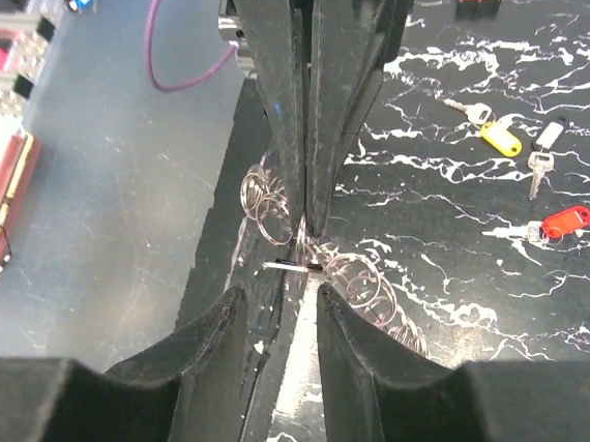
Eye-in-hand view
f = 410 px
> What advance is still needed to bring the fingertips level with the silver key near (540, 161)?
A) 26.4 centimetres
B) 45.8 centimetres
A
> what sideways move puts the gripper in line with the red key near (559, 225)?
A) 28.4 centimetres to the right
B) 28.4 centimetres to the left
A
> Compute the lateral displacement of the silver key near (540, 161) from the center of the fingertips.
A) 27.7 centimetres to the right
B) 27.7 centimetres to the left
A
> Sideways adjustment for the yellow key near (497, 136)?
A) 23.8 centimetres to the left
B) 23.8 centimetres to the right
B
